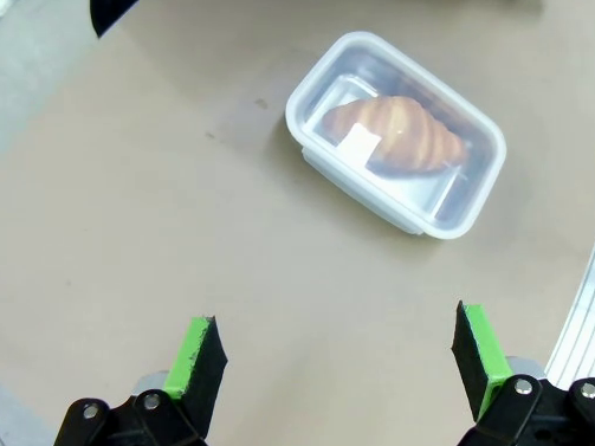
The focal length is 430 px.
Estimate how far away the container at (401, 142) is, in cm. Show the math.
True span ≈ 19.3 cm
Edges: (308, 75), (484, 201)
Span in the image = √((484 - 308)² + (201 - 75)²) = 216 px
Depth = focal length · true span / span in the image = 430 · 19.3 / 216 = 38.4 cm
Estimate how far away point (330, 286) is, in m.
0.382
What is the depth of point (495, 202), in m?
0.438
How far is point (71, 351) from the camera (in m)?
0.319
